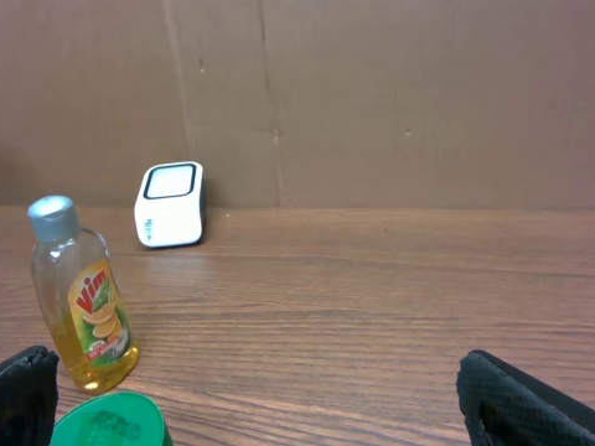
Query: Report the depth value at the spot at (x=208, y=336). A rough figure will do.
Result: It's about 383 mm away.
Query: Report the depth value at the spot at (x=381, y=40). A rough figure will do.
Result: It's about 525 mm away.
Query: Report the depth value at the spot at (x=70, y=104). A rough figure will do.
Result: It's about 654 mm away.
